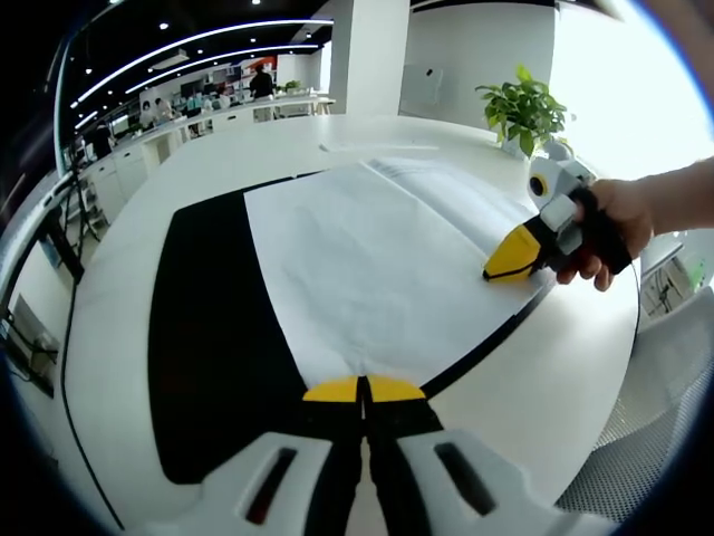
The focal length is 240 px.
| the surface at x=484, y=396 depth (from camera) (centimeters) | 11.4 |
| shallower of the surface at x=393, y=162 and the surface at x=379, y=352 | surface at x=379, y=352 |
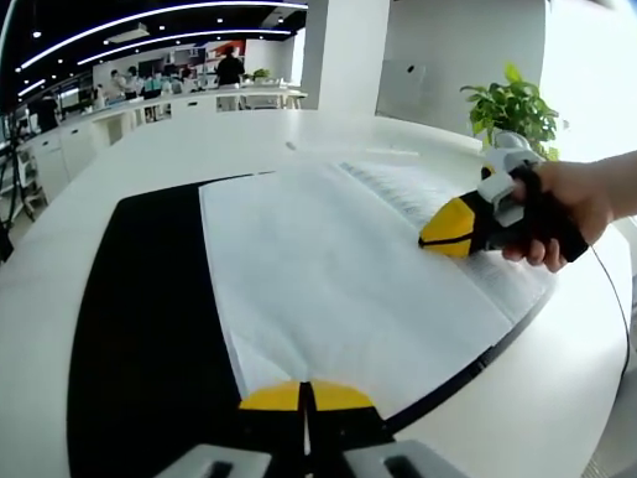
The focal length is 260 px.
| the surface at x=245, y=135 depth (from camera) (centimeters) | 53.0 |
| shallower of the surface at x=247, y=290 and the surface at x=475, y=411 | surface at x=475, y=411 |
